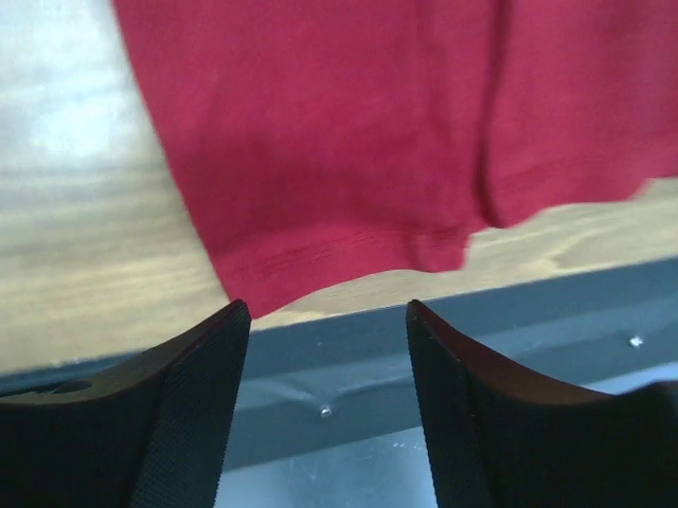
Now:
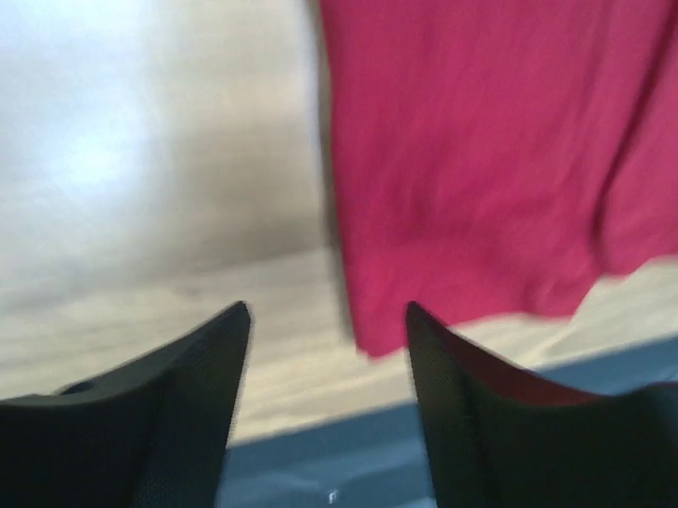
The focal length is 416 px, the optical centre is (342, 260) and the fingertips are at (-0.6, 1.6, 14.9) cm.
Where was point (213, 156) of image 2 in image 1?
out of view
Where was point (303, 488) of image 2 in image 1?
[295, 399]
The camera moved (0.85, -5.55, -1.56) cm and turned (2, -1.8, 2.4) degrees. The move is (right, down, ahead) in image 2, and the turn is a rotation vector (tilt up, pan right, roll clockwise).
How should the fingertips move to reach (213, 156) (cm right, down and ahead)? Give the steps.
Same point in image 1: out of view, so can't triangulate
Estimated depth ≈ 14.5 cm
Right of the camera = (x - centre x) × depth / focal length = (213 - 342) × 14.5 / 416 = -4.5 cm
Down from the camera = (y - centre y) × depth / focal length = (156 - 260) × 14.5 / 416 = -3.6 cm
Offset = (right, down, depth) - fingertips = (-4.5, -3.6, 14.5) - (-0.6, 1.6, 14.9) = (-3.9, -5.2, -0.4) cm
If I closed now, would that point be between the fingertips? no
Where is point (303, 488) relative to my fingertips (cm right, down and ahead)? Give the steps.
Same point in image 1: (295, 399)
Lens distortion: small
With the camera's turn undone = (295, 399) rotated by (-2, 1.8, -2.4) degrees = (314, 417)
Shift in y = 417 - 488 = -71 px
Pixels from centre = 417 - 260 = 157 px
Depth = (focal length × move down - pixels from centre × move ahead) / shift = (416 × (-5.55) - 157 × (-1.56)) / (-71) = (-2308.8 - (-244.92)) / (-71) = -2063.88 / (-71) = 29.1 cm
Right of the camera ≈ -2.7 cm
Down from the camera ≈ 16.2 cm
Offset = (right, down, depth) - fingertips = (-2.7, 16.2, 29.1) - (-0.6, 1.6, 14.9) = (-2.1, 14.6, 14.2) cm
If I closed now, would that point be between the fingertips? no
